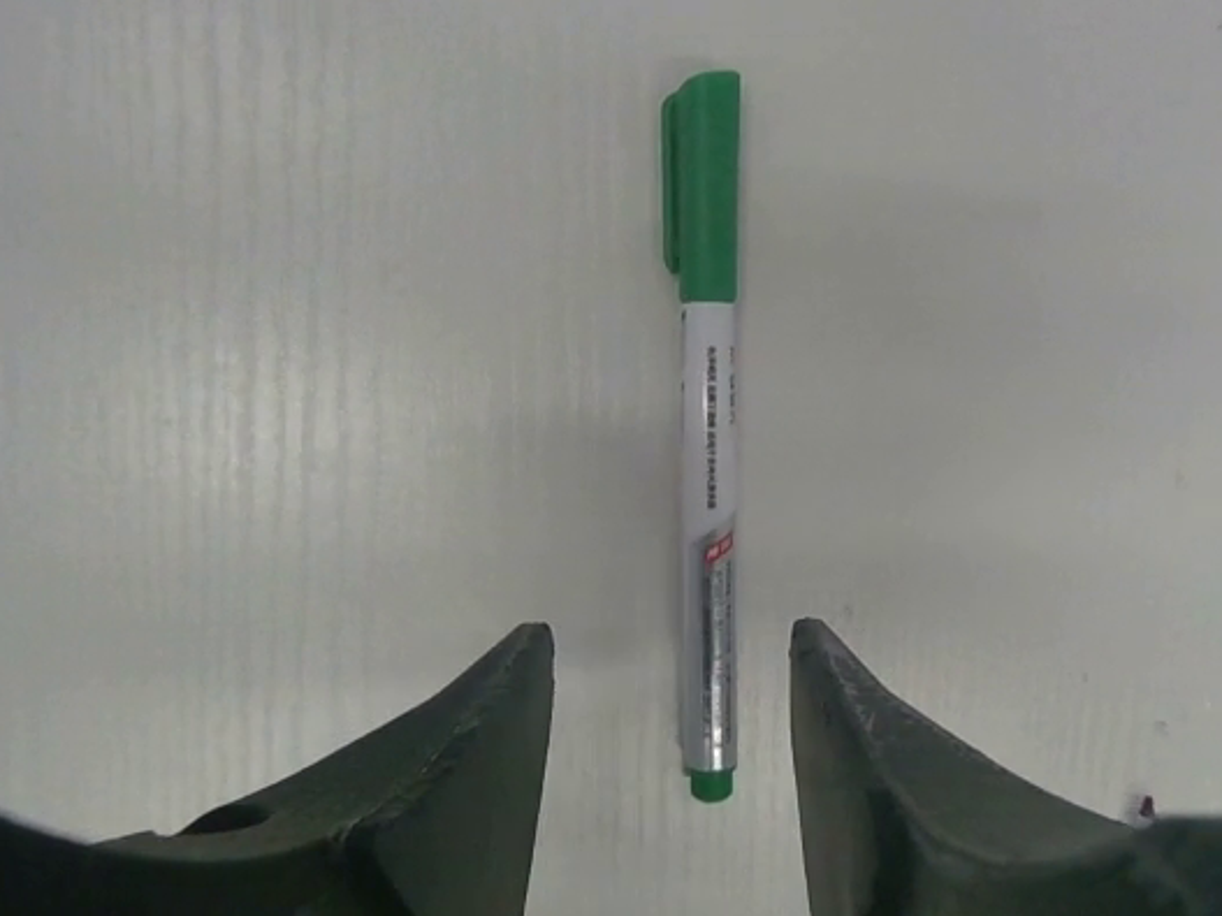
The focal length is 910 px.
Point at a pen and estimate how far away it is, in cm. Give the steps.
Pixel: (701, 114)
Edge pixels: (700, 75), (700, 798)
Size in the image = 798 - 75 = 723 px
Real size ≈ 13.9 cm
Distance from the camera = focal length × real size / size in the image = 910 × 13.9 / 723 = 17.5 cm
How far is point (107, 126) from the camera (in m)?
0.15
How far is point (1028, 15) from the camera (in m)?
0.18
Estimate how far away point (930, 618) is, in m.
0.20
